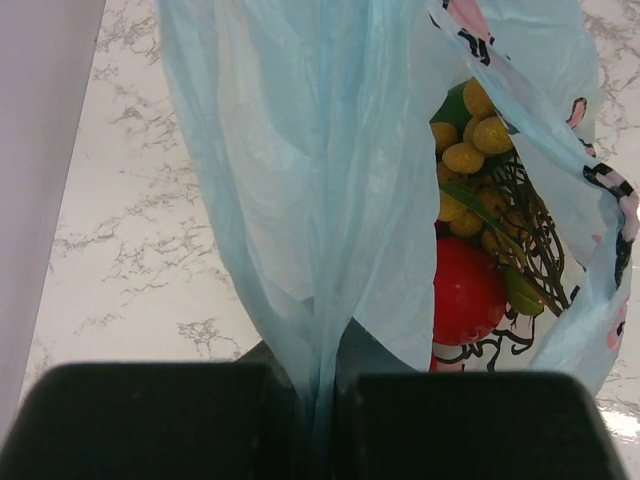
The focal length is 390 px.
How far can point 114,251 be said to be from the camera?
458 mm

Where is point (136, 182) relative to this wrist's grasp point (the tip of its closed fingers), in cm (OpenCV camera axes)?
(-21.8, -8.7, 30.4)

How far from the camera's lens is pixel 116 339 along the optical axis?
1.469 ft

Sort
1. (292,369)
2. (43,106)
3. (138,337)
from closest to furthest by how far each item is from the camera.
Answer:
(292,369) < (138,337) < (43,106)

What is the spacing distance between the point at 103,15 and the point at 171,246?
1.048ft

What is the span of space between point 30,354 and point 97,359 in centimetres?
11.7

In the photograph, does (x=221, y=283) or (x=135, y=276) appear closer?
(x=221, y=283)

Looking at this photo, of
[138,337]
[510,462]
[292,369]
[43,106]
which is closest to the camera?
[510,462]

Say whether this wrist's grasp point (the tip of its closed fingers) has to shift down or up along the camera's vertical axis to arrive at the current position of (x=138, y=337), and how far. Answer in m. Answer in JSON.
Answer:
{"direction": "down", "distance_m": 0.090}

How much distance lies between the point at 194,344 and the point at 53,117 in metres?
0.339

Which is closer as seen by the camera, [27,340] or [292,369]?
[292,369]

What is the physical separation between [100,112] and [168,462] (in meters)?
0.554

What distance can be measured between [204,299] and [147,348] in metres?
0.094

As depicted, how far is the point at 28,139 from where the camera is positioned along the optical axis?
463 mm

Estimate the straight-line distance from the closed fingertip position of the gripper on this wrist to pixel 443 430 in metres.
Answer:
0.119

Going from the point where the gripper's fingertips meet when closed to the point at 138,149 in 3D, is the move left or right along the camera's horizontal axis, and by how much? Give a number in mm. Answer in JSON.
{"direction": "left", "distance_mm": 217}

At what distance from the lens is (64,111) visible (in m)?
0.494

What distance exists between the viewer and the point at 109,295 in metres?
0.456

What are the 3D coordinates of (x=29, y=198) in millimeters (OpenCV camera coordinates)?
(-365, -53, 478)

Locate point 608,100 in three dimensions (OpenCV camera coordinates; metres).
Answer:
(0.215, -0.107, 0.295)

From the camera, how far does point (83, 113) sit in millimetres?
492

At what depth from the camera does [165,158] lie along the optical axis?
440mm

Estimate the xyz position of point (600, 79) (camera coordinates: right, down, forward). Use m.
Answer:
(0.211, -0.124, 0.298)

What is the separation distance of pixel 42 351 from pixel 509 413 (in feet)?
1.978

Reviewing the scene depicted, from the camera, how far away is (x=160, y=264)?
43.2 centimetres

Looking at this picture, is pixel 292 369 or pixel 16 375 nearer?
pixel 292 369

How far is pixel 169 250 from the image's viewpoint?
0.430 m
